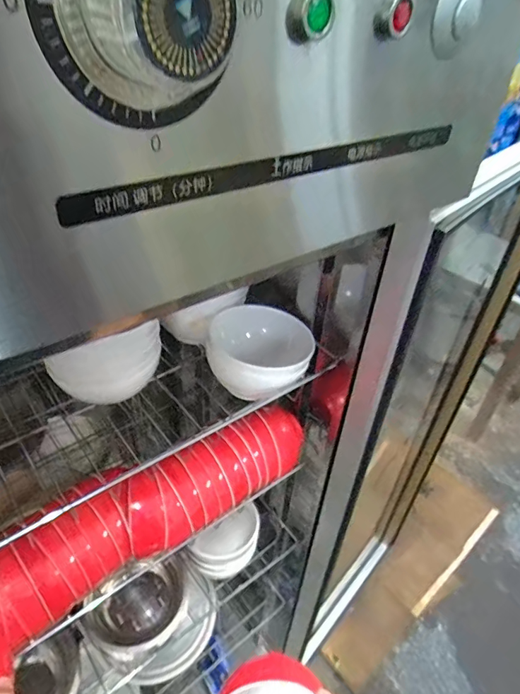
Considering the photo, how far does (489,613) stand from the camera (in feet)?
4.713

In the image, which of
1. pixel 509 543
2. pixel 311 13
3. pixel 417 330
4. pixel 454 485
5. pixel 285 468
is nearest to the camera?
pixel 311 13

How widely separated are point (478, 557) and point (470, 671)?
353 mm

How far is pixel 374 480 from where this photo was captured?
1821mm

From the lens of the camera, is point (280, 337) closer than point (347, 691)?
Yes

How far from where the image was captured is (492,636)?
1388 mm

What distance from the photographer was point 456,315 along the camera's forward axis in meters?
1.822

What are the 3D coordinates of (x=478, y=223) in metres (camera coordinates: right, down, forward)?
(0.863, -0.486, 1.806)

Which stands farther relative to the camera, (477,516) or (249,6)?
(249,6)

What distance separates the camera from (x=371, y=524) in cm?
161.9

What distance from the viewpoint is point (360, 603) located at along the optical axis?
1.433 m

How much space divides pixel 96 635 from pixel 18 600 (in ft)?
0.876

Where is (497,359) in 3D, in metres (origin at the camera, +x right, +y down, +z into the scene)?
(1.184, 0.062, 2.280)

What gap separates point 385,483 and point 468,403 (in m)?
0.623

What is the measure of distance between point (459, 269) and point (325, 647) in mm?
1564

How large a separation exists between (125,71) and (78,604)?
49.4 centimetres

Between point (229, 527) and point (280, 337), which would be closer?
point (280, 337)

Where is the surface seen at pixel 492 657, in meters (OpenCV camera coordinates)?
(0.685, 0.913, 1.347)

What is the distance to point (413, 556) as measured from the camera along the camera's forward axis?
1545 millimetres

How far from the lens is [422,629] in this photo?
1396 millimetres

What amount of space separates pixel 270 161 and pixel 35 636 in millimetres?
479

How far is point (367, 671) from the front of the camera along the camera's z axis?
1.301 metres

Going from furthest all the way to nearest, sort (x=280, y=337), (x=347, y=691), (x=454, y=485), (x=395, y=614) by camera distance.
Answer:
(x=454, y=485), (x=395, y=614), (x=347, y=691), (x=280, y=337)
